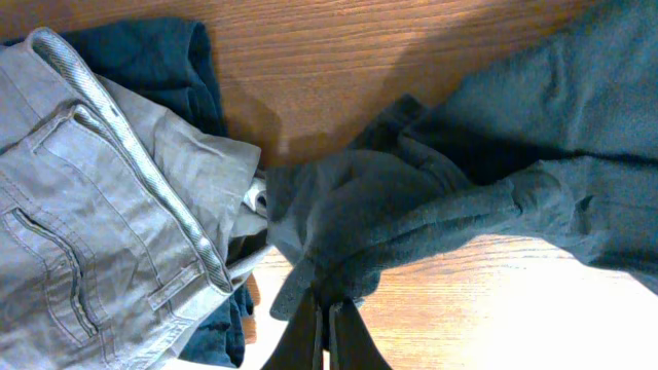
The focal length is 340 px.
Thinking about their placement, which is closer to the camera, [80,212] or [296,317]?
[296,317]

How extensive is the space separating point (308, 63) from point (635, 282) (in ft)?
0.988

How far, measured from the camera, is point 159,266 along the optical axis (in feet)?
0.825

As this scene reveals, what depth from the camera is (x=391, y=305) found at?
292 mm

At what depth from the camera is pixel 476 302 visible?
27.7 cm

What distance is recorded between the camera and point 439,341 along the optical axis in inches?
11.45

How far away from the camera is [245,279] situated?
11.54 inches

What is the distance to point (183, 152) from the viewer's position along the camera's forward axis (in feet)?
0.828

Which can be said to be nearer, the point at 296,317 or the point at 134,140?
the point at 296,317

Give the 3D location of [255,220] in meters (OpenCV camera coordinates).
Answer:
(-0.061, 0.029, 0.275)

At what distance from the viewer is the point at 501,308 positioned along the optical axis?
27.5 cm

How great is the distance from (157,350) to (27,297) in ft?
0.381

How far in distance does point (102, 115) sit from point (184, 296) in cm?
15.0

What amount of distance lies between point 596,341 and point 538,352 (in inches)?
1.73

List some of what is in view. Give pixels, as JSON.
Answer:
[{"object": "shirt", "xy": [411, 216]}]

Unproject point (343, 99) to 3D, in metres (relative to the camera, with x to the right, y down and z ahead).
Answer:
(0.011, -0.068, 0.262)

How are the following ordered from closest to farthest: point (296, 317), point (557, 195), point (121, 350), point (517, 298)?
point (296, 317) < point (557, 195) < point (121, 350) < point (517, 298)

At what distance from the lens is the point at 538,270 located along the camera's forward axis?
263 millimetres
